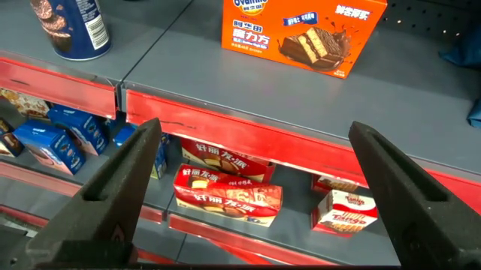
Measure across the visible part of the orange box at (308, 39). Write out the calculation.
True size ≈ 17.6 cm
Edges: (222, 39), (367, 39)
Size in the image = 367 − 222 = 145 px
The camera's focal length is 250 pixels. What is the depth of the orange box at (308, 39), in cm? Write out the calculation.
Depth = focal length × true size ÷ size in the image = 250 × 17.6 ÷ 145 = 30.3 cm
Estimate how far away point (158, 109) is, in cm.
28.7
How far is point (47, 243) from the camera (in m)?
0.063
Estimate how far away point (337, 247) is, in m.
0.597
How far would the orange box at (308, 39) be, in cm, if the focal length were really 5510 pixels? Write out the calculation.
Depth = focal length × true size ÷ size in the image = 5510 × 17.6 ÷ 145 = 668.8 cm
